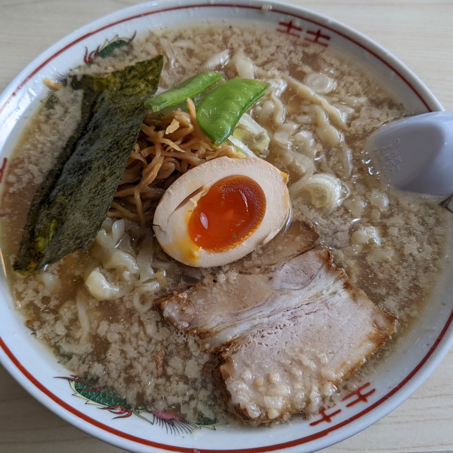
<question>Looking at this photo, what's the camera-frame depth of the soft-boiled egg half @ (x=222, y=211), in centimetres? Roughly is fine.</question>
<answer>That's 18 cm.</answer>
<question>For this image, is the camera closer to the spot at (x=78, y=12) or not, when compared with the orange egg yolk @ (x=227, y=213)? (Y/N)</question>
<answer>N.</answer>
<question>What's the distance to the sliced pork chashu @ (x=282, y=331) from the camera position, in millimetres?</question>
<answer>The sliced pork chashu @ (x=282, y=331) sits about 170 mm away.</answer>
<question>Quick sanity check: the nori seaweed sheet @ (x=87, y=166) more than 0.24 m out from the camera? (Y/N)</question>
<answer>N.</answer>
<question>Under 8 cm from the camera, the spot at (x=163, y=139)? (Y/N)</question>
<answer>N.</answer>
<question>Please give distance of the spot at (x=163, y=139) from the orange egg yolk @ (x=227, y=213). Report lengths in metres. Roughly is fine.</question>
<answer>It comes to 0.04 m.</answer>
